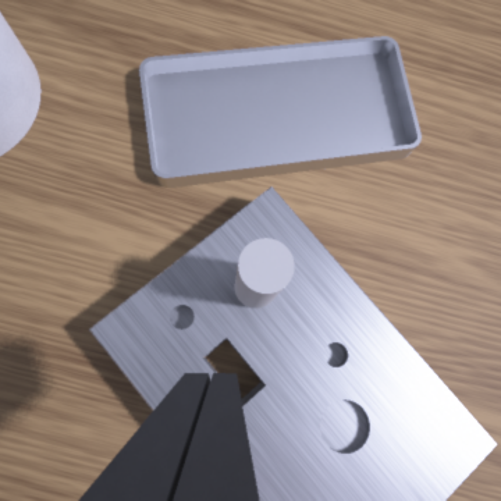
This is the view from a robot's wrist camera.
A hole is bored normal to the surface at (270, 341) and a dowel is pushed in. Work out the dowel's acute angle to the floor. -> 90°
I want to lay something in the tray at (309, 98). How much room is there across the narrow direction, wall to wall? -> 4.6 centimetres
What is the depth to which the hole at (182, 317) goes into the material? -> 0.8 centimetres
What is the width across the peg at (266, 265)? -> 1.4 centimetres
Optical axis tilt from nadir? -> 13°
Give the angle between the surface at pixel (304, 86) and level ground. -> 0°
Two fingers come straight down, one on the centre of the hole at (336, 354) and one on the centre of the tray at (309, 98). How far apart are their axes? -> 9.5 centimetres
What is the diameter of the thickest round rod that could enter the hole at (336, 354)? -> 0.8 centimetres
